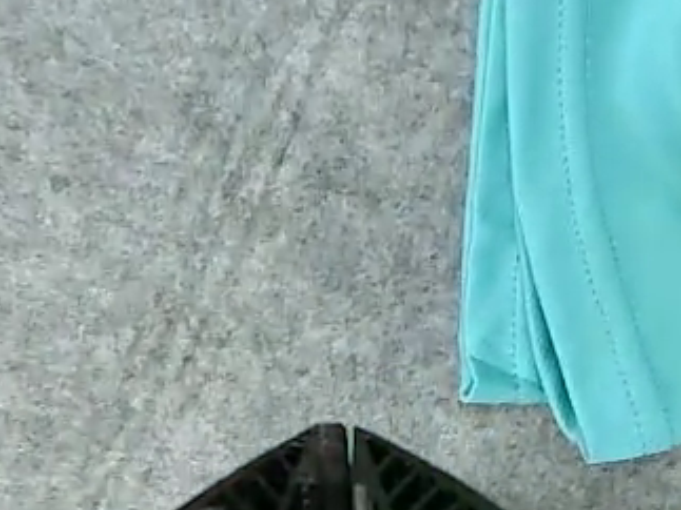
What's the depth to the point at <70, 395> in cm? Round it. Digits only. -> 24
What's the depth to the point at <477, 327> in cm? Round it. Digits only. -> 22
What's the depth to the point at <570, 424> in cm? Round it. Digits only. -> 22
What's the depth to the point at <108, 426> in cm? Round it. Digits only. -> 24
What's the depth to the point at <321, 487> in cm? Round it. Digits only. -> 12
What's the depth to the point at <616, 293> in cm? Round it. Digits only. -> 21
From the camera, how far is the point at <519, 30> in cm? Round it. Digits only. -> 20
